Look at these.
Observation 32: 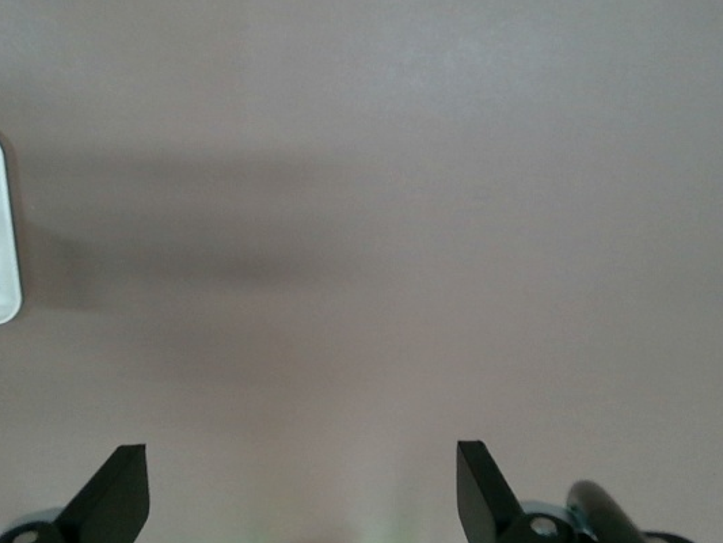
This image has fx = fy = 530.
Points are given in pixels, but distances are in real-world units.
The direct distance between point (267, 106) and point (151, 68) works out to 11.8 centimeters.
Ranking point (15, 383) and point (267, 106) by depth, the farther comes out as point (15, 383).
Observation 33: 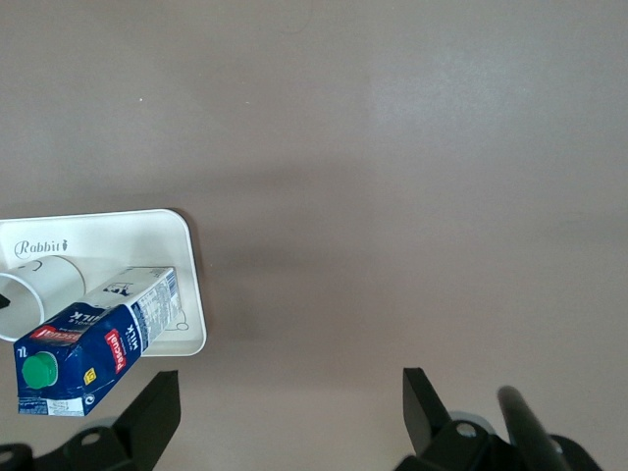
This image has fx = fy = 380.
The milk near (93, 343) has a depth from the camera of 36.8 centimeters.
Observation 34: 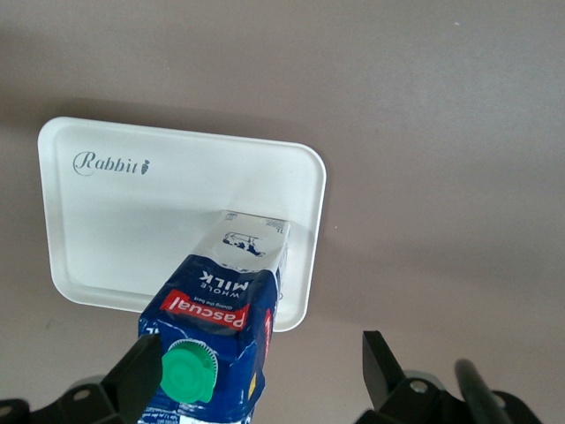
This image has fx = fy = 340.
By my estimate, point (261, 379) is 22.6 centimeters from the camera.
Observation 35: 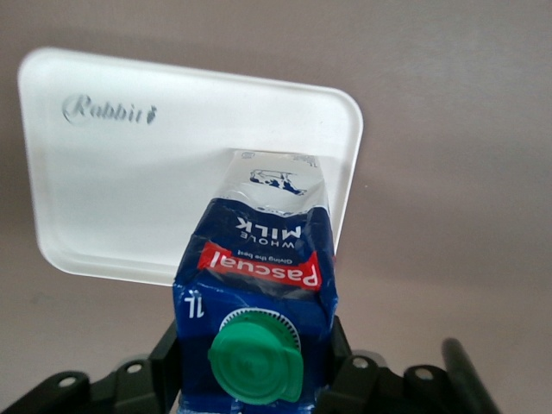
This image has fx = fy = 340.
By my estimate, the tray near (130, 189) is 33.0 centimeters from the camera.
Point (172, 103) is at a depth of 30.2 centimeters.
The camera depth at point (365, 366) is 11.0 centimeters.
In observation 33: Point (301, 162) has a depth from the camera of 47.7 centimeters.
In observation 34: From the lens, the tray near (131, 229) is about 38.6 centimeters away.
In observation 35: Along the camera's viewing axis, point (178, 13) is 28.1 centimeters out.
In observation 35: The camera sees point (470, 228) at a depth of 34.5 centimeters.
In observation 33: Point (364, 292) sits 51.3 centimeters from the camera.
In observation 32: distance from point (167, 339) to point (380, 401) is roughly 25.4 centimeters
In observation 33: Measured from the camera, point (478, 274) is 49.1 centimeters away.
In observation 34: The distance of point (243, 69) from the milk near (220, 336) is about 25.2 centimeters.
